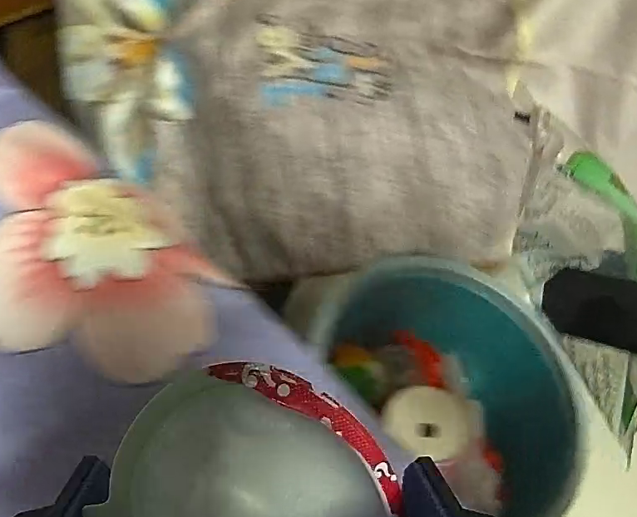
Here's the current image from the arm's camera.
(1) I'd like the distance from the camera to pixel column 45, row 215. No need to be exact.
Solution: 22 centimetres
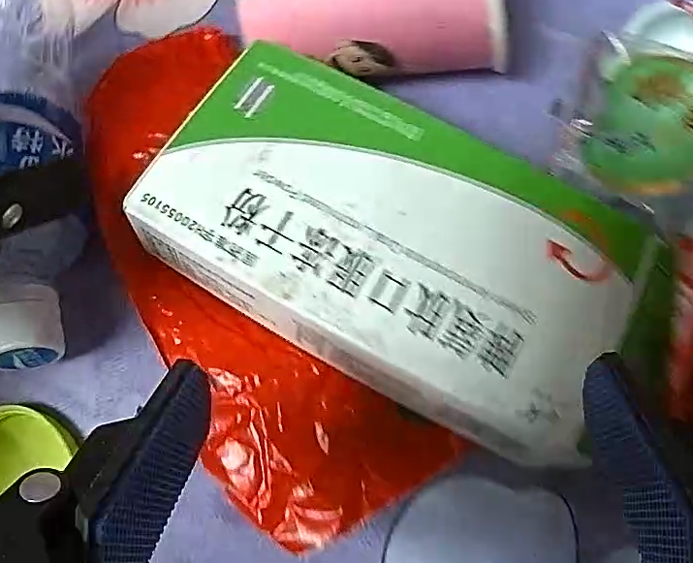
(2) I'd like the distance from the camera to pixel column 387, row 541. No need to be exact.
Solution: 17 centimetres
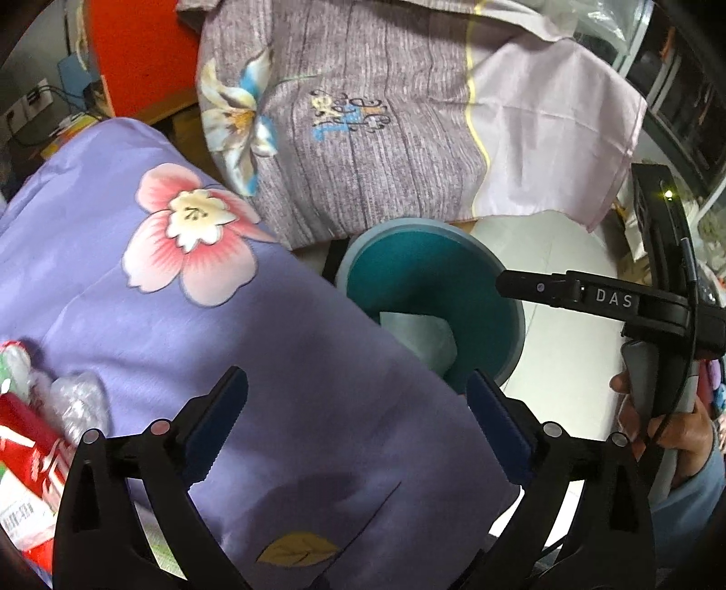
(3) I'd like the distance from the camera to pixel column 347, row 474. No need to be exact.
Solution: 14 centimetres
